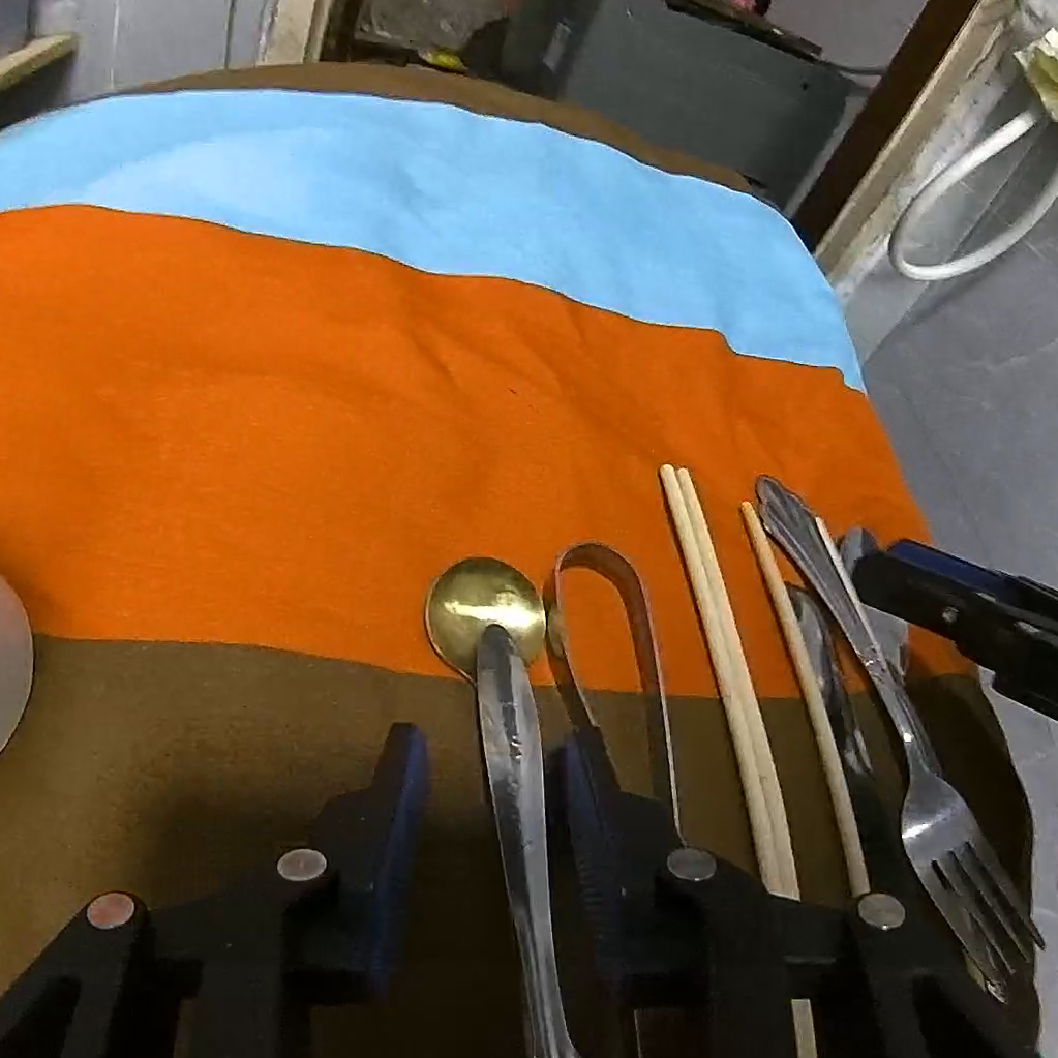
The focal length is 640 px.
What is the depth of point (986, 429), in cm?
58.3
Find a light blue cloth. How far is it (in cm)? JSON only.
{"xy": [439, 188], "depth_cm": 23.5}
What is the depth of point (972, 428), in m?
0.605
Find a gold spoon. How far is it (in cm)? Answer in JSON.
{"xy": [473, 595], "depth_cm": 14.0}
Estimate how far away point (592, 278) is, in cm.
23.4
